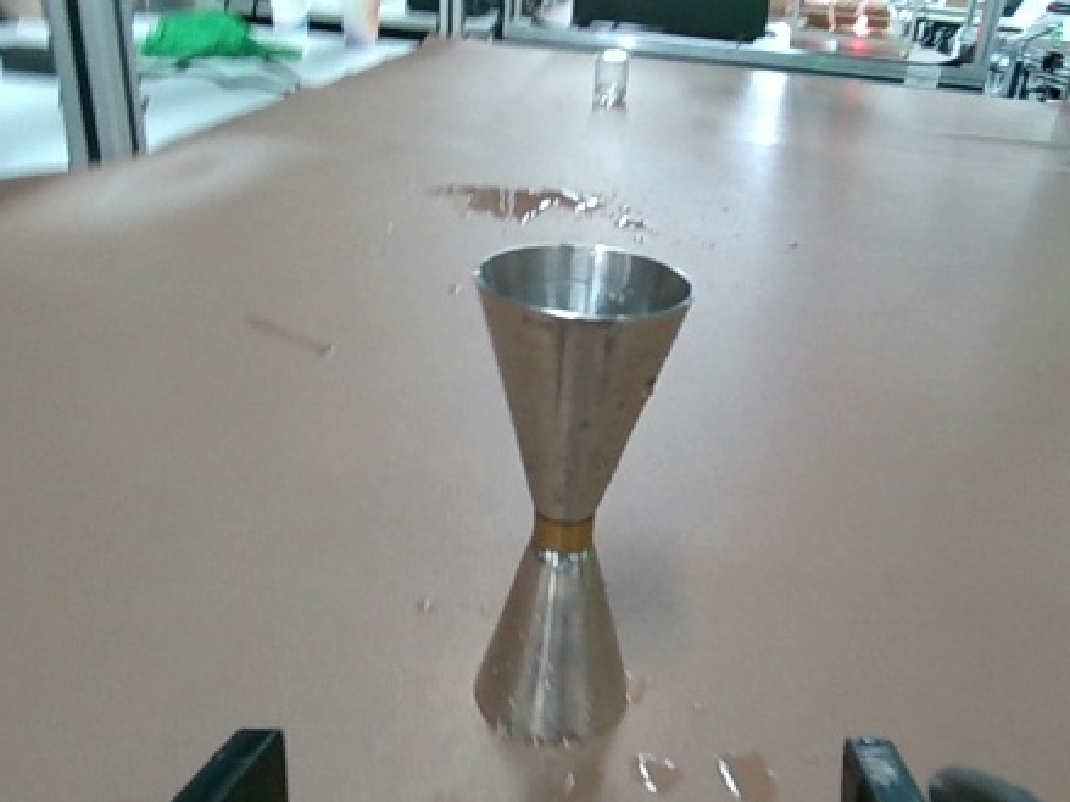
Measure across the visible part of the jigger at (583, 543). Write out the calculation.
Actual size ~ 12.7 cm
Edges: (583, 247), (583, 744)
Apparent size = 744 - 247 = 497 px
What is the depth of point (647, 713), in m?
0.257
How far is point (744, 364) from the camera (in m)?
0.485
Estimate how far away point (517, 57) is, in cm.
158.3
